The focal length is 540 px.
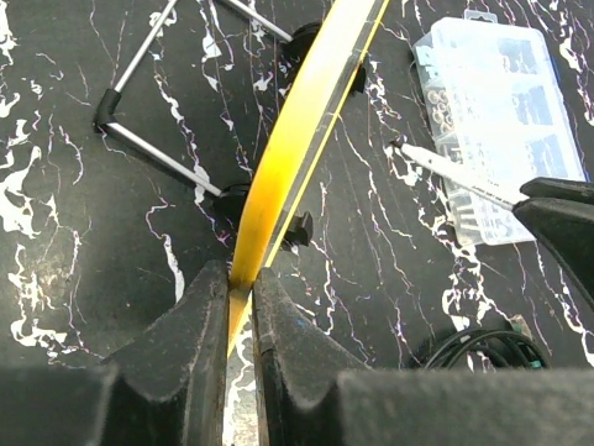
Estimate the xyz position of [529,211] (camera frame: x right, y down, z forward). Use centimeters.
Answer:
(11.0, -0.5, 26.5)

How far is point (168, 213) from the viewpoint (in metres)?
0.356

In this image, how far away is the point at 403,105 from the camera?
0.484m

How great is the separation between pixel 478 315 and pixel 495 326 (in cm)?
2.0

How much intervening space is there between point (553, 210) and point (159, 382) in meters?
0.236

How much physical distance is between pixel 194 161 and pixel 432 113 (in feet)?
0.762

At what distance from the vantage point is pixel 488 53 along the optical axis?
1.632ft

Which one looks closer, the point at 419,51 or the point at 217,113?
the point at 217,113

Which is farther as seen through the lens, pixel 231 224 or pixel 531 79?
pixel 531 79

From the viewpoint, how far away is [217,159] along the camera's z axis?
382 millimetres

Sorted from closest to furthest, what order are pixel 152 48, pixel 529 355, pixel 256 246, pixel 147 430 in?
pixel 147 430 → pixel 256 246 → pixel 152 48 → pixel 529 355

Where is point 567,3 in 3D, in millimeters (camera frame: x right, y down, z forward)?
(319, -261, 653)

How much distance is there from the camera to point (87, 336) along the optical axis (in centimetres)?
31.3

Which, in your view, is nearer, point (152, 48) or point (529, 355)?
point (152, 48)

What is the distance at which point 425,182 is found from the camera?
476 mm

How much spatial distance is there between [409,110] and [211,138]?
0.196 m

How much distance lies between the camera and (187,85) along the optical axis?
0.383 m

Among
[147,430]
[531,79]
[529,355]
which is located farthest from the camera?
[531,79]

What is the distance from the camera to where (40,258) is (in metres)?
0.309

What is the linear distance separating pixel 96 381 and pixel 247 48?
1.356 ft

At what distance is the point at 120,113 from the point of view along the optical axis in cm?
35.4

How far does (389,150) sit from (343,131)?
1.84 inches

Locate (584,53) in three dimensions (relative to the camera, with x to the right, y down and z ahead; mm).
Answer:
(333, -197, 644)
